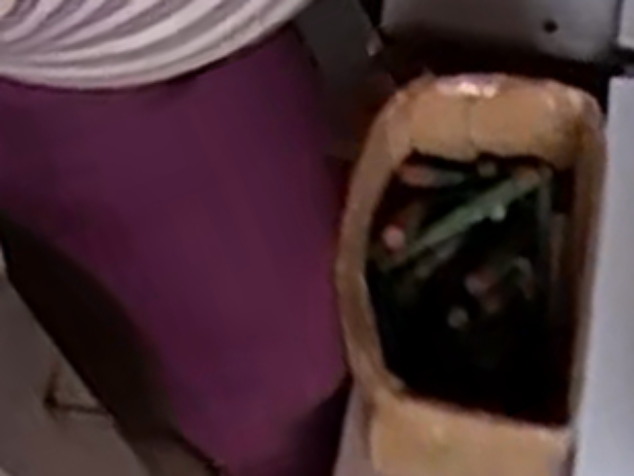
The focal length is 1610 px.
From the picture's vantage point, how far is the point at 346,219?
0.84m

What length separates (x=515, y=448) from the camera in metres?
0.82

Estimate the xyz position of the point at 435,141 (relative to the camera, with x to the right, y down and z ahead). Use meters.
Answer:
(0.067, -0.055, 0.914)

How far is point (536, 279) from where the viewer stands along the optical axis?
894 mm

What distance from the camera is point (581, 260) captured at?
85.6 cm

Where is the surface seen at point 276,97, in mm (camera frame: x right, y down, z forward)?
(-18, -63, 733)

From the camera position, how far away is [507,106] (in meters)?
0.88

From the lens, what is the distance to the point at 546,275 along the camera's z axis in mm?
895

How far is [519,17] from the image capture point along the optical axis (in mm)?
971

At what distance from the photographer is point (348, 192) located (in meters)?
0.85

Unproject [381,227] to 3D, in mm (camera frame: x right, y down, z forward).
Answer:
(35, -6, 872)

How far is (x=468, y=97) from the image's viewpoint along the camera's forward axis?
0.88 metres
